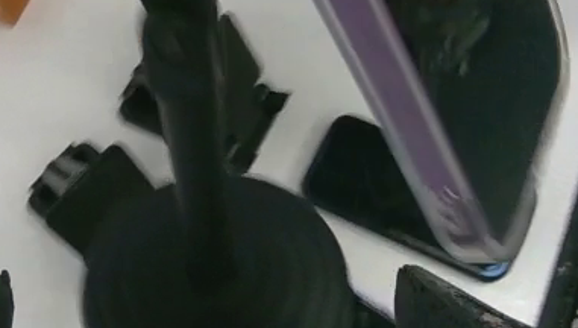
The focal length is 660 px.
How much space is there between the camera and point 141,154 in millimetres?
498

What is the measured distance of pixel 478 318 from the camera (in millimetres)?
110

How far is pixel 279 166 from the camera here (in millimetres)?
491

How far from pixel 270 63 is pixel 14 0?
0.728 ft

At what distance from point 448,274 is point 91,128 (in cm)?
28.7

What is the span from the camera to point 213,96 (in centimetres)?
12.5

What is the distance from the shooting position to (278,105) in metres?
0.497

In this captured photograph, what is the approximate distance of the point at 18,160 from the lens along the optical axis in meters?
0.497

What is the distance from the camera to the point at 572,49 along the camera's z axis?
0.519m

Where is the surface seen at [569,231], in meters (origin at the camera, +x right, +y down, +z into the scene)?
(0.190, 0.047, 0.473)

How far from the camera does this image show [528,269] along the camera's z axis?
462 millimetres

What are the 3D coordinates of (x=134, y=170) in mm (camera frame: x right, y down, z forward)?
(-100, 5, 414)

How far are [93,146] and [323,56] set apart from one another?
192 mm

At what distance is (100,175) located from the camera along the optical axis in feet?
1.294

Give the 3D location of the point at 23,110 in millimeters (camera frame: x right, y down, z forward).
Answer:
(-216, -44, 514)
